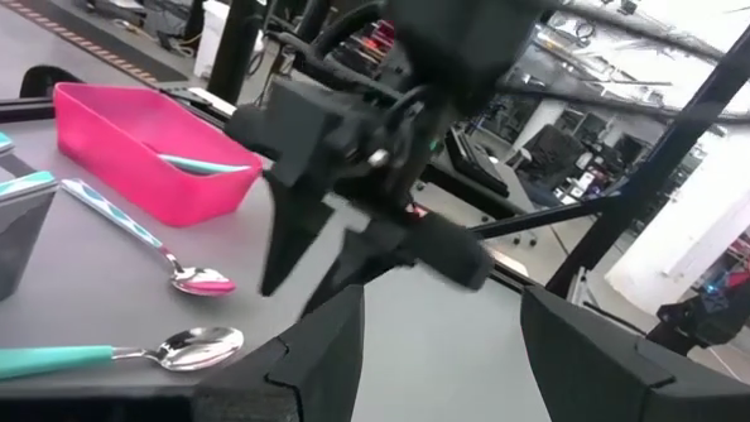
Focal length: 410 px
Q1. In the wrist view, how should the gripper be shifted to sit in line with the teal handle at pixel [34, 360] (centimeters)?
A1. left: 22.8; down: 9.6

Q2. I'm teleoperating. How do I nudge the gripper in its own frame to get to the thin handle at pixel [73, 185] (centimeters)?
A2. left: 32.6; down: 3.4; forward: 27.5

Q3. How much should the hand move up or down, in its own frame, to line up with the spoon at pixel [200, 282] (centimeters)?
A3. down: 10.6

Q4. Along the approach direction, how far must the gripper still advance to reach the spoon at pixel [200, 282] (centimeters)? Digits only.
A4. 21.8

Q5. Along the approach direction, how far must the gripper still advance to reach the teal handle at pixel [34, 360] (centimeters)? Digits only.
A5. 9.9

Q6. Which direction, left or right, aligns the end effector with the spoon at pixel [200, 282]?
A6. left

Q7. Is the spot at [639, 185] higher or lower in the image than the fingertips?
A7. higher

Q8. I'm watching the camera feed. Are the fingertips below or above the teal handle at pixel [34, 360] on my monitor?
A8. above

